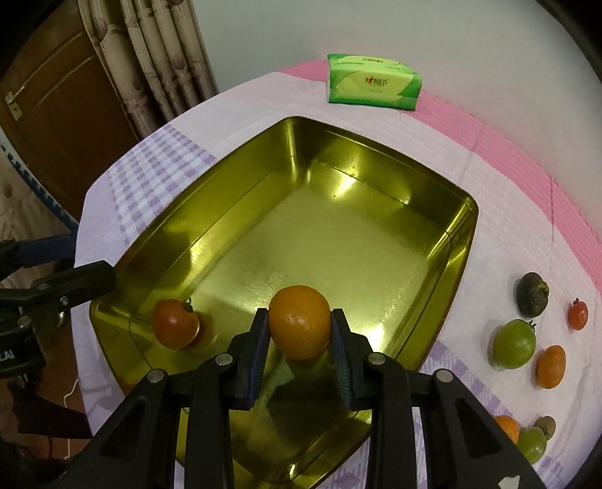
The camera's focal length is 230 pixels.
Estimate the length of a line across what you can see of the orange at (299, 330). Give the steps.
True size ≈ 4.0 cm
Opposite edges: (298, 285), (300, 360)
Size in the image = √((300 - 298)² + (360 - 285)²) = 75 px
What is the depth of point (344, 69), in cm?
23.0
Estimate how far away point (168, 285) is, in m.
0.166
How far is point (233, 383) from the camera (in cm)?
7.0
